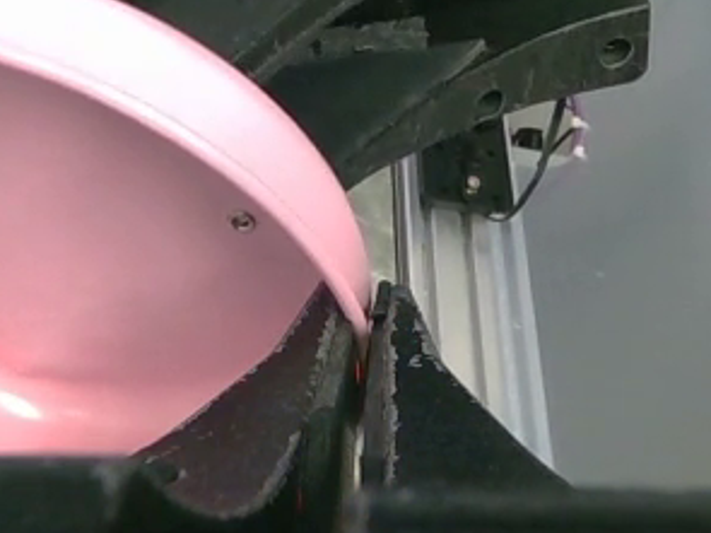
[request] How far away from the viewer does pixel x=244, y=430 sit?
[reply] approx. 89 mm
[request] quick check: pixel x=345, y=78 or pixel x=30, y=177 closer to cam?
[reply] pixel x=30, y=177
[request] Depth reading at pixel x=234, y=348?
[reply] approx. 166 mm
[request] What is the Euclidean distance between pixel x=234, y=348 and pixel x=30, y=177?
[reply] approx. 44 mm
